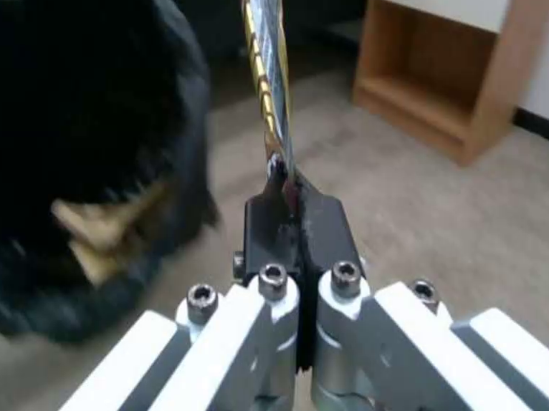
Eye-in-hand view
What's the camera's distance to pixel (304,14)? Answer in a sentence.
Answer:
It's roughly 43.3in from the lens.
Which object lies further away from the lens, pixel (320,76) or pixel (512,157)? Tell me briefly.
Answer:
Probably pixel (320,76).
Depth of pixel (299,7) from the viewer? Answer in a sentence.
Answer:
Its depth is about 42.1in.
